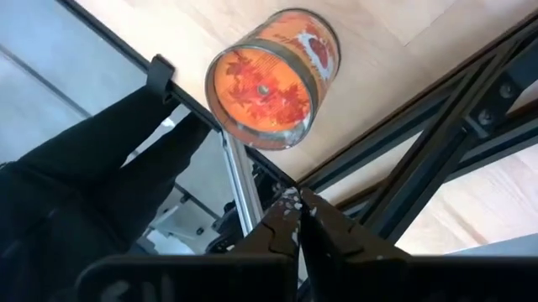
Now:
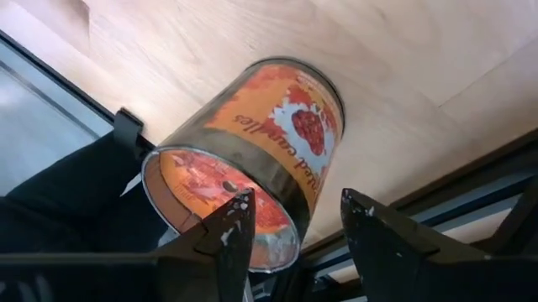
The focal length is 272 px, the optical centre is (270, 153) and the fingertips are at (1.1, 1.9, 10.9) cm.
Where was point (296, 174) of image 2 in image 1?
[312, 71]
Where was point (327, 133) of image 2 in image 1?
[329, 58]
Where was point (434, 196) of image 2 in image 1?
[396, 117]
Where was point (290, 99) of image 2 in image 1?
[306, 31]
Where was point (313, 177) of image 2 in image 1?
[321, 78]
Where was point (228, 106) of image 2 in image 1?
[267, 30]
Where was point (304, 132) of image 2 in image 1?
[316, 51]
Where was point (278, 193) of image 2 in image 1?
[303, 75]
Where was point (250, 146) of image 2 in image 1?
[286, 49]
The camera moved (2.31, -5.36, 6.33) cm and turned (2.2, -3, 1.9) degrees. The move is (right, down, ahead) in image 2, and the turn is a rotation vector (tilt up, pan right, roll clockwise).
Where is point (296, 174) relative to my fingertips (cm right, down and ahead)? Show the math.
Same point in image 1: (312, 71)
Lens distortion: small
Corrected for the turn = (312, 71) rotated by (-2.2, 3, -1.9) degrees = (324, 80)
Shift in y = 80 − 174 = -94 px
Pixels from centre = 80 − 153 = -73 px
Depth = (focal length × move down − pixels from centre × move ahead) / shift = (272 × (-5.36) − (-73) × 6.33) / (-94) = (-1457.92 − (-462.09)) / (-94) = -995.83 / (-94) = 10.6 cm
Right of the camera = (x − centre x) × depth / focal length = (296 − 270) × 10.6 / 272 = 1.0 cm
Down from the camera = (y − centre y) × depth / focal length = (174 − 153) × 10.6 / 272 = 0.8 cm
From the fingertips = (right, down, depth) − fingertips = (1.0, 0.8, 10.6) − (1.1, 1.9, 10.9) = (-0.1, -1.1, -0.3) cm
Is that point where the fingertips would close? maybe
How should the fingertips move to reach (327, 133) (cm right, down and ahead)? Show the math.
Same point in image 1: (329, 58)
Lens distortion: small
Corrected for the turn = (329, 58) rotated by (-2.2, 3, -1.9) degrees = (340, 66)
Shift in y = 66 − 133 = -67 px
Pixels from centre = 66 − 153 = -87 px
Depth = (focal length × move down − pixels from centre × move ahead) / shift = (272 × (-5.36) − (-87) × 6.33) / (-67) = (-1457.92 − (-550.71)) / (-67) = -907.21 / (-67) = 13.5 cm
Right of the camera = (x − centre x) × depth / focal length = (327 − 270) × 13.5 / 272 = 2.8 cm
Down from the camera = (y − centre y) × depth / focal length = (133 − 153) × 13.5 / 272 = -1.0 cm
From the fingertips = (right, down, depth) − fingertips = (2.8, -1.0, 13.5) − (1.1, 1.9, 10.9) = (1.7, -2.9, 2.6) cm
Is that point where the fingertips would close? no
